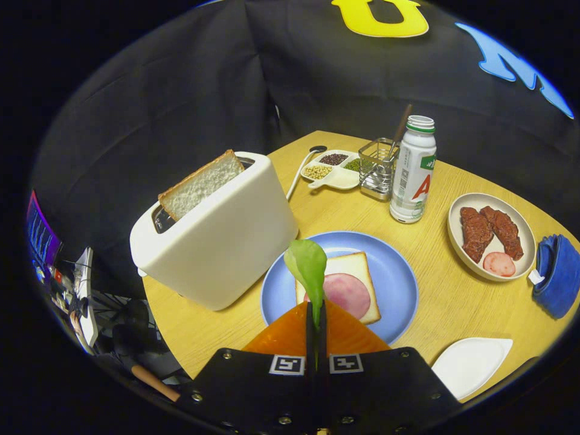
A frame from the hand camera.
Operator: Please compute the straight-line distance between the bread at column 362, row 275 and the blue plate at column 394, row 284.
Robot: 4.9 cm
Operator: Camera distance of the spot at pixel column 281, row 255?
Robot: 27.9 cm
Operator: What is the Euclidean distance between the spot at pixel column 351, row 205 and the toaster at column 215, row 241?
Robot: 27.0 cm
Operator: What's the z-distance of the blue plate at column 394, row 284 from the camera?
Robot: 22.5 cm
